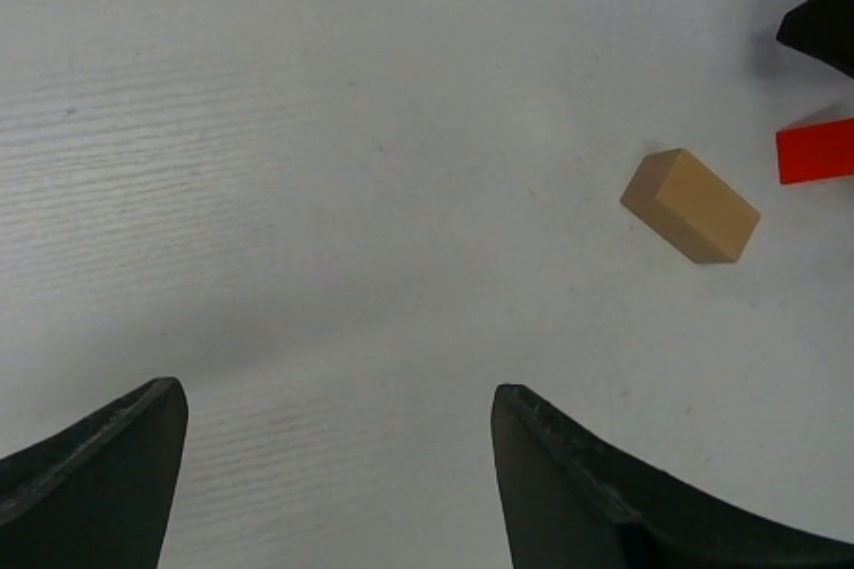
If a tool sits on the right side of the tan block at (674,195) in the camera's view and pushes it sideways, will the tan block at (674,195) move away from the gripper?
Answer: no
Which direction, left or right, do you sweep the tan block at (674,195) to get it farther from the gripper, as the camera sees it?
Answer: right
